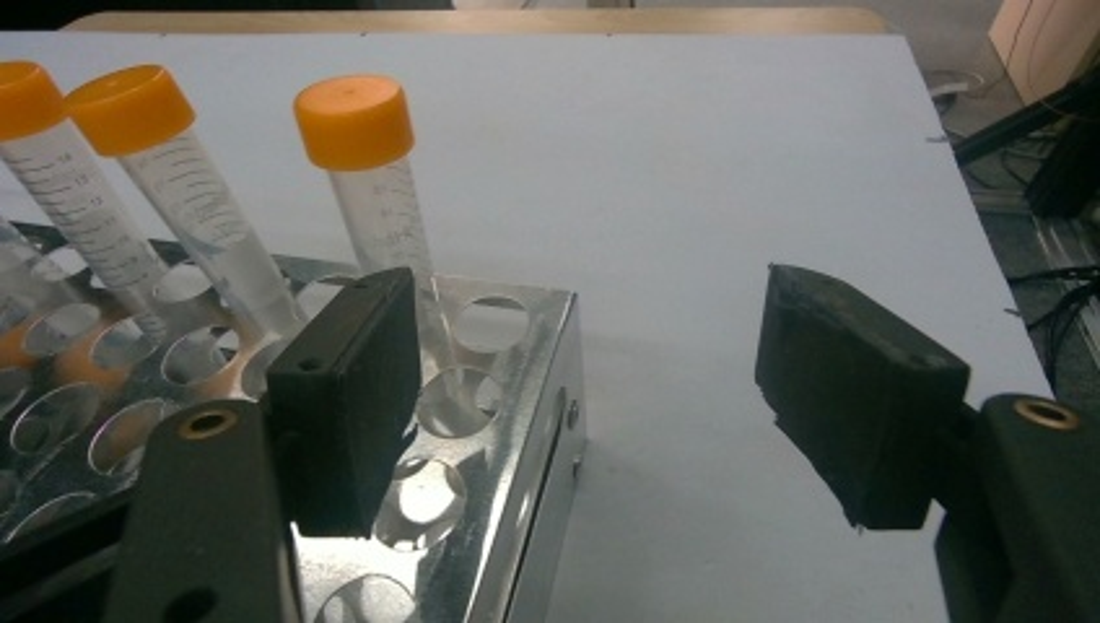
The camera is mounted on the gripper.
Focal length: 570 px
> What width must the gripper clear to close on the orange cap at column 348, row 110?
About 2.1 cm.
